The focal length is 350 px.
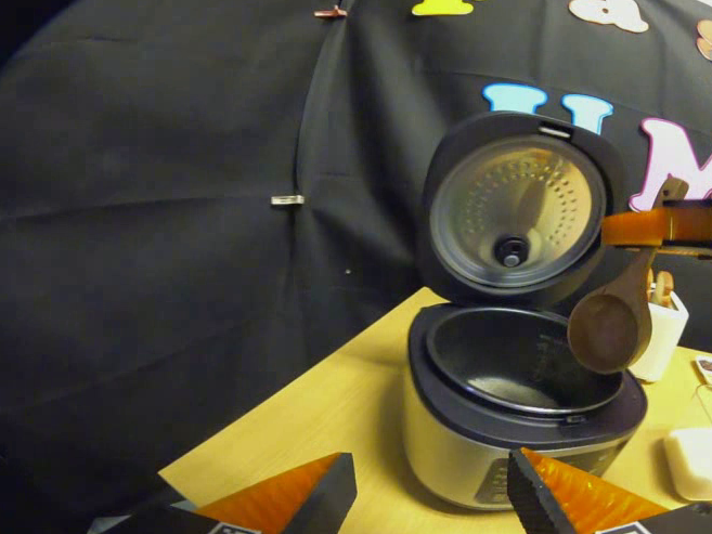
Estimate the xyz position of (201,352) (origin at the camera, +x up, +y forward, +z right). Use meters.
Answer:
(-0.224, 0.783, -0.397)

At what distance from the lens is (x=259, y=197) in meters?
0.88

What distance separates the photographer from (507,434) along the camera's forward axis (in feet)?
0.65

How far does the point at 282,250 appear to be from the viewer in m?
0.98

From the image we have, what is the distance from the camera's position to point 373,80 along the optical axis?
2.842 feet

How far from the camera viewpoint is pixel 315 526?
0.08 metres

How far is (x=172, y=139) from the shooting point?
616 millimetres

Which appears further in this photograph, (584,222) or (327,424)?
(327,424)

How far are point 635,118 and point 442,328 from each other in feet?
2.61

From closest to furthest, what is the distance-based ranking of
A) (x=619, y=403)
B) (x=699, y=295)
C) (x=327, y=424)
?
(x=619, y=403) < (x=327, y=424) < (x=699, y=295)

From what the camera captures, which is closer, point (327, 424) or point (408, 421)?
point (408, 421)

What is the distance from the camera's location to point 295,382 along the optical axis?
46.7cm

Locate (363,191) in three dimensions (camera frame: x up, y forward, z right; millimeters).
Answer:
(239, 947, 14)

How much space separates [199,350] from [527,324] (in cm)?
73.9

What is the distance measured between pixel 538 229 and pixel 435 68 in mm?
737

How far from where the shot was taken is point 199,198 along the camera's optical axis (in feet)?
2.37

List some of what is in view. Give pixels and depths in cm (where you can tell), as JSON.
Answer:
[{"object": "wooden spoon", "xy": [611, 324]}, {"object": "rice cooker", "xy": [496, 445], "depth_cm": 19.4}, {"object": "dark inner pot", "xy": [514, 353], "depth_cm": 39.4}]

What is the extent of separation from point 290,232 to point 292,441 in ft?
2.44
